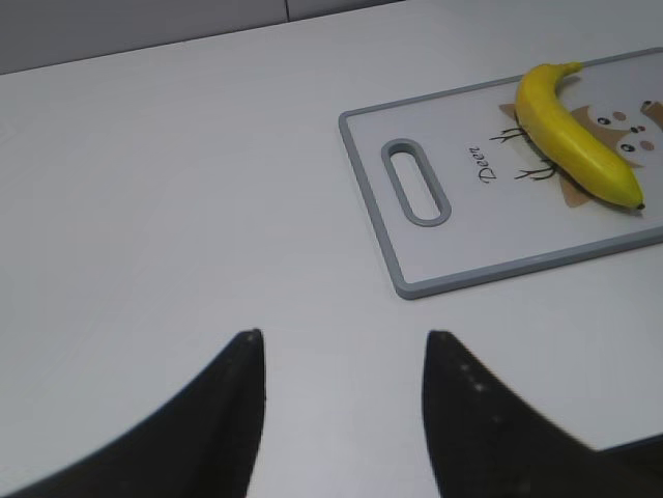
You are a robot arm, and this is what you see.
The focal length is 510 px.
Is the camera more than 0.2 metres away from the point at <207, 260>?
(A) No
(B) Yes
Answer: B
how far is it the board at pixel <456, 250> to the point at <436, 19>
(A) 0.655 metres
(B) 0.356 metres
Answer: B
Say the depth of the point at <203, 253>.
(A) 0.429 metres
(B) 0.713 metres
Answer: A
The board at pixel <456, 250> vs the point at <598, 367>: is the first one nearer the camera?
(A) No
(B) Yes
Answer: A
Does the point at <92, 334> appear closer to the camera than the point at <573, 81> in this picture?
(A) No
(B) Yes
Answer: B
Please tell me the depth of the point at <436, 19> as seen from the camera.
(A) 1.072 metres
(B) 0.627 metres
Answer: B
